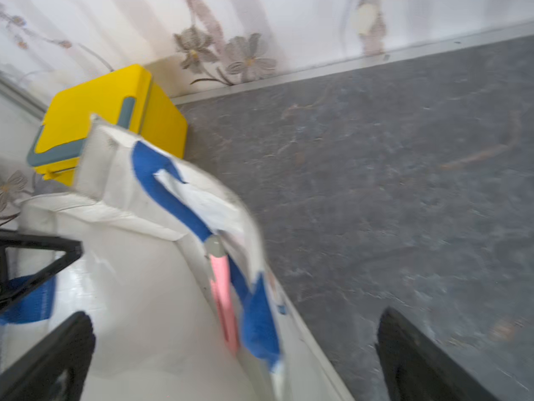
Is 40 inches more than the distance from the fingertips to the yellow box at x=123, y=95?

yep

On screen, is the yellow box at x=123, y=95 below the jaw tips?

nope

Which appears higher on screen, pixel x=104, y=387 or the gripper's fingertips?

the gripper's fingertips

